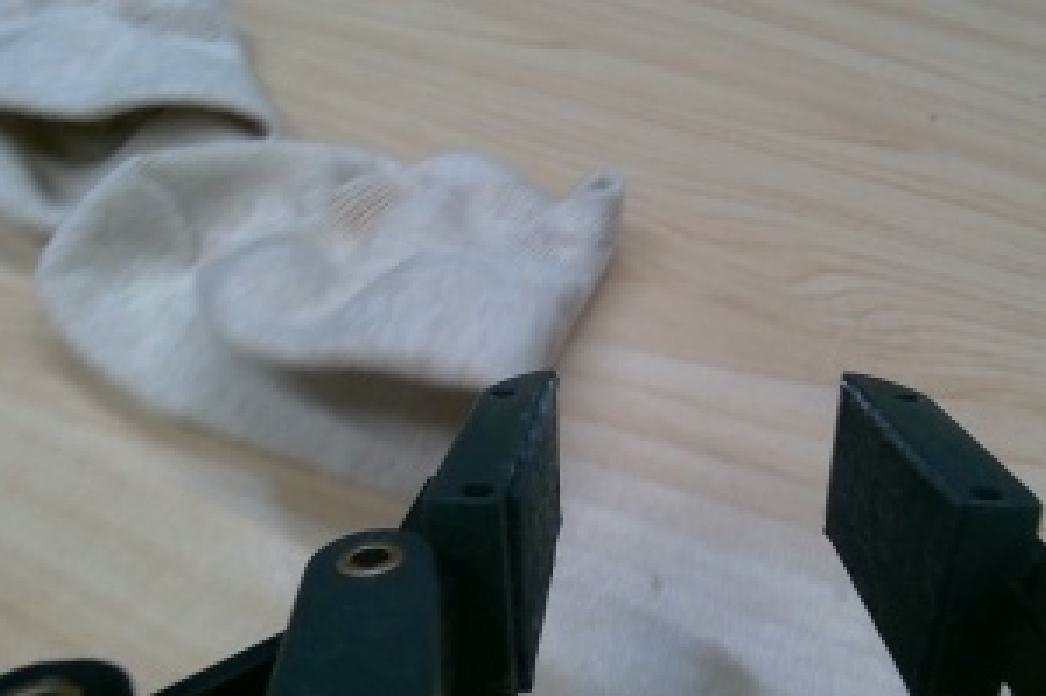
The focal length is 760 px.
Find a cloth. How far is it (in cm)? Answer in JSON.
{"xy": [306, 288], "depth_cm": 13.1}
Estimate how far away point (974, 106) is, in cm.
25.4
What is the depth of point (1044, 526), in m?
0.150
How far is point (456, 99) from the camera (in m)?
0.218
